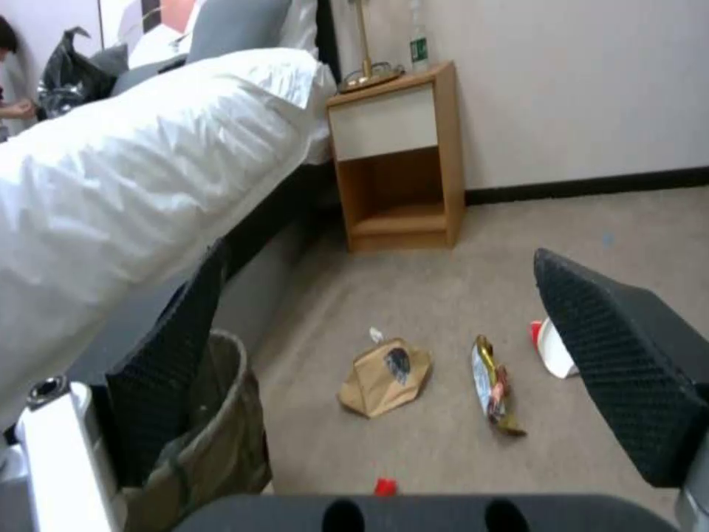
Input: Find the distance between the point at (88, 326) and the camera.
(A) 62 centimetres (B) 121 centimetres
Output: (A) 62 centimetres
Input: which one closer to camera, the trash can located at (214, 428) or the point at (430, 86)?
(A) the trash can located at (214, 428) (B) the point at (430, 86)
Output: (A) the trash can located at (214, 428)
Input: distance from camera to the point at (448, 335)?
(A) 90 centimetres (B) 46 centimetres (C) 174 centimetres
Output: (A) 90 centimetres
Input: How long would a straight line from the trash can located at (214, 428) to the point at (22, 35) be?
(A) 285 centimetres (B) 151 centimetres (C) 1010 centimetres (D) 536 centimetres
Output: (A) 285 centimetres
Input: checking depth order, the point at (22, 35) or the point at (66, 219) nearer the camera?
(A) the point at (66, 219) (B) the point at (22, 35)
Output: (A) the point at (66, 219)
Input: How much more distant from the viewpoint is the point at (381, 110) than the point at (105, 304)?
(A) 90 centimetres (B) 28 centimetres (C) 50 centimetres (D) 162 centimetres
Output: (C) 50 centimetres
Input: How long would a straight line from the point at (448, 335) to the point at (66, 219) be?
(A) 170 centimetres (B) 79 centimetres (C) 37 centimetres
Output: (B) 79 centimetres
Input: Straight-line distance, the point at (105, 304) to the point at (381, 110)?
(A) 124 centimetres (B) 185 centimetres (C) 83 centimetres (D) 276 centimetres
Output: (C) 83 centimetres
